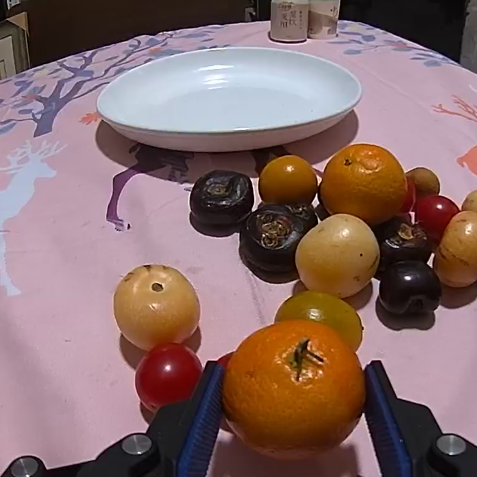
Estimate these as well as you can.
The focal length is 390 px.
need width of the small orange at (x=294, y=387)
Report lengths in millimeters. Roughly 42 mm.
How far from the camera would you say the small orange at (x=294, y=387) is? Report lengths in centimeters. Roughly 10.2 cm.
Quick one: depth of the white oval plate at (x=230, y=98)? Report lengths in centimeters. Roughly 37.0 cm.
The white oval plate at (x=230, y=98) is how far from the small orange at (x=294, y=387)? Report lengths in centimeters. Roughly 35.0 cm.
